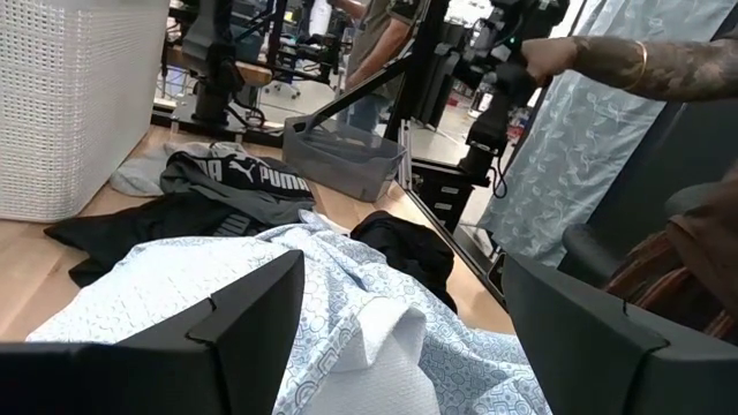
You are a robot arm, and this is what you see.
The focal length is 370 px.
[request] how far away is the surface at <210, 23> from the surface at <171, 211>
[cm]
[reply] 35.9 cm
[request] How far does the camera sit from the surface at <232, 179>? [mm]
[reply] 486 mm
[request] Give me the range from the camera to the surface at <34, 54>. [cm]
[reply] 27.6 cm
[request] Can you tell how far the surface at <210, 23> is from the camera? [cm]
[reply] 58.9 cm
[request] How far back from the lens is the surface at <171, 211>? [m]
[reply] 0.396 m
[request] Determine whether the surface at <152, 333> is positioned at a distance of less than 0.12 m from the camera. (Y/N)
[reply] Y
